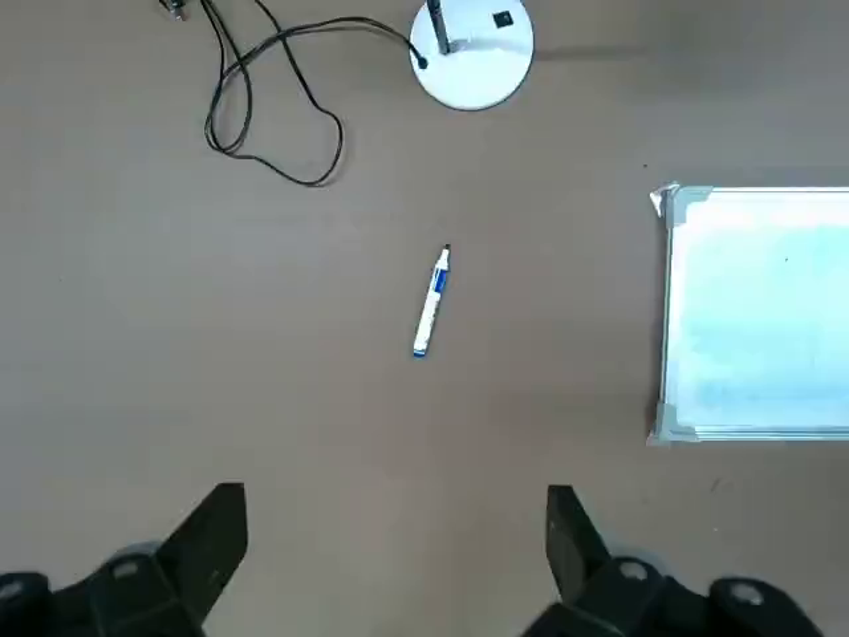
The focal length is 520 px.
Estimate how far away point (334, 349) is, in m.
0.624
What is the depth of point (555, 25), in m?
0.579
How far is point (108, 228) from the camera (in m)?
0.621
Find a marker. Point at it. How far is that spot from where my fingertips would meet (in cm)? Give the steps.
Where the fingertips would meet: at (399, 493), depth ≈ 15.6 cm
Marker: at (431, 301), depth ≈ 60.5 cm
Forward = object depth − fingertip depth = 60.5 − 15.6 = 44.9 cm
Right of the fingertips ≈ 1.4 cm
Down from the fingertips ≈ -7.9 cm
Total distance = √(forward² + right² + down²) = √(44.9² + 1.4² + (-7.9)²) = 45.6 cm
